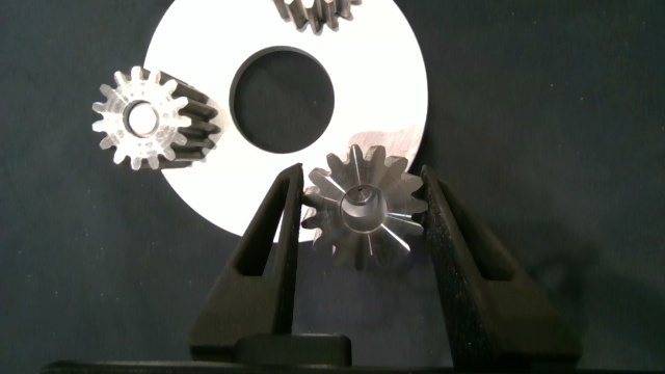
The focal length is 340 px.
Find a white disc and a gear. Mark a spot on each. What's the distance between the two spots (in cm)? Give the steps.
White disc: at (213, 32), depth ≈ 15.9 cm
Gear: at (156, 113), depth ≈ 13.7 cm
Gap in the image plane ≈ 4.6 cm
Depth gap = 15.9 - 13.7 = 2.2 cm
Straight-line distance = √(gap in the image plane² + depth gap²) = √(4.6² + 2.2²) = 5.1 cm
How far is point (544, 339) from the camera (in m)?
0.066
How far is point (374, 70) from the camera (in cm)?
16.0
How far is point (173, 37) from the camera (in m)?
0.159
